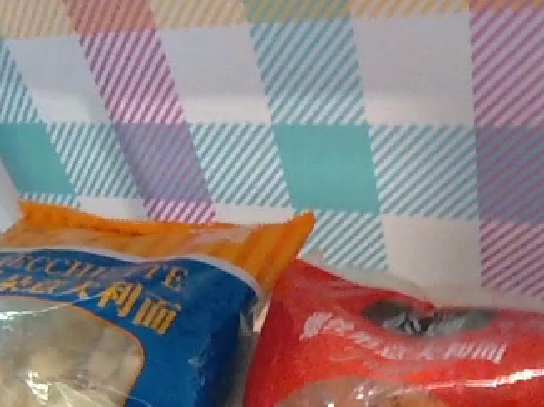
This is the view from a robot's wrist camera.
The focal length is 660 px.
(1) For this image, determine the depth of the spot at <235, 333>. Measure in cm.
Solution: 28.5 cm.
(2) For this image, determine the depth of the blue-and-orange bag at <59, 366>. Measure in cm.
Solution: 26.6 cm.
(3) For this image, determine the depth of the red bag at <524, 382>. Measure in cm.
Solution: 19.6 cm.
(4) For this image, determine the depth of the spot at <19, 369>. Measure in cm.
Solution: 26.3 cm.
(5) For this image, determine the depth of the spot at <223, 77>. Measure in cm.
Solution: 57.0 cm.
